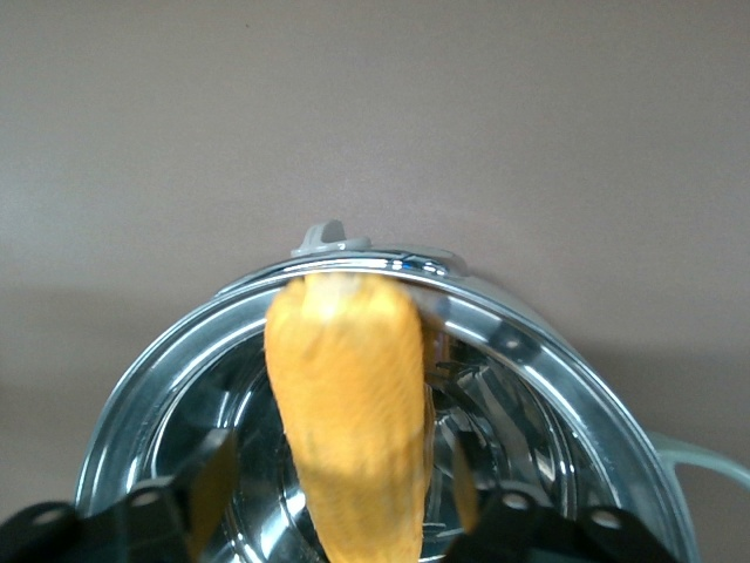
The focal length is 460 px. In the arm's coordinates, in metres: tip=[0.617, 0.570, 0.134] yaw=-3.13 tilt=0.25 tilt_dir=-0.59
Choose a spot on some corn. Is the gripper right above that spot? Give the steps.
Corn: at (346, 411)
Going straight down, the gripper lands at: (348, 448)
Gap right in the picture ≈ 0.004 m
Gap up in the picture ≈ 0.018 m
Picture right, in the arm's axes = (cos(yaw), sin(yaw)) = (cos(-3.13), sin(-3.13)) = (-1.000, -0.012)
Picture up, in the arm's axes = (-sin(yaw), cos(yaw)) = (0.012, -1.000)
Move = gap right × picture right + gap up × picture up = 0.004 × (-1.000, -0.012) + 0.018 × (0.012, -1.000) = (-0.004, -0.018) m
New position = tip + move = (0.617, 0.570) + (-0.004, -0.018) = (0.613, 0.552) m
Length of the move = √((-0.004)² + (-0.018)²) = 0.018 m
Lined up (within 0.02 m)? 0.018 < 0.02, so yes
